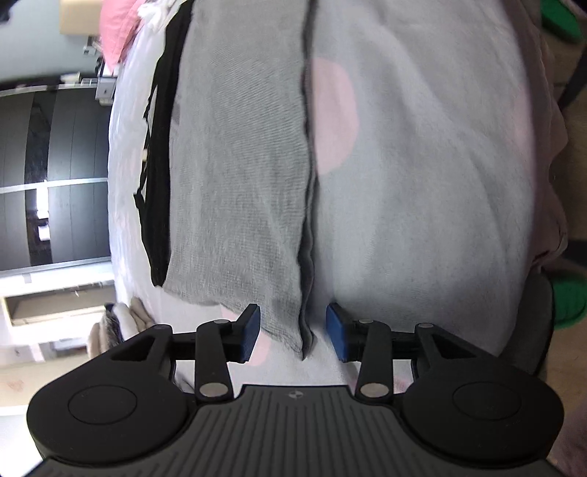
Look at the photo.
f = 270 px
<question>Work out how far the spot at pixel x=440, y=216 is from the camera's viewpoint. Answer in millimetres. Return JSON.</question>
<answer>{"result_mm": 90}</answer>
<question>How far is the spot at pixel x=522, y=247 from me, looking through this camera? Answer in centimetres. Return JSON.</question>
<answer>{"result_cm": 6.8}</answer>
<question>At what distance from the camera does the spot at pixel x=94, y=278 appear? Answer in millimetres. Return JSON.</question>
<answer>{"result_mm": 2045}</answer>
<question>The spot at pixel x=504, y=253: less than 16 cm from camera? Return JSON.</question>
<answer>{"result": true}</answer>
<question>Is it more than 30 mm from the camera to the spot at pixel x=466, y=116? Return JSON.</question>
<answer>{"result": true}</answer>
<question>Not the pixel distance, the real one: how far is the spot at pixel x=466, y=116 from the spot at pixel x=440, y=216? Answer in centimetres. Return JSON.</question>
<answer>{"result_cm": 3.9}</answer>
